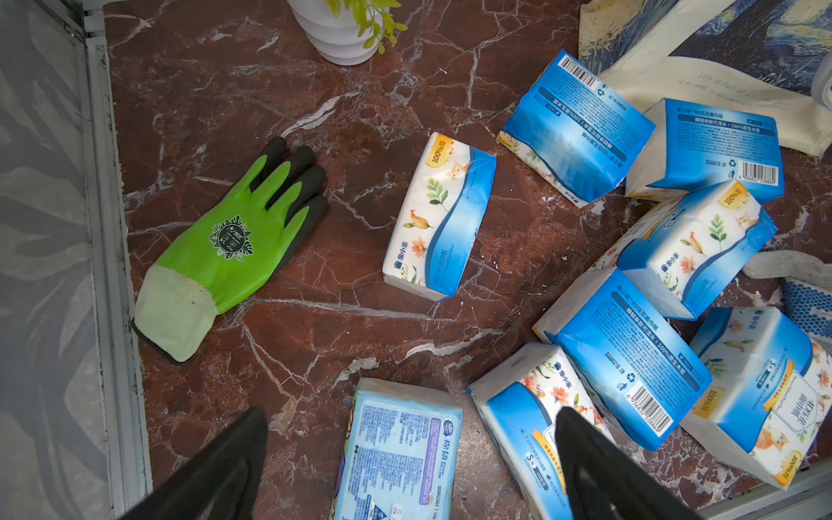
**Confirm or deny: the green work glove is wider than 20 cm. Answer yes or no.**
No

**Along the viewing direction, how far away is the green work glove?**
About 30.8 cm

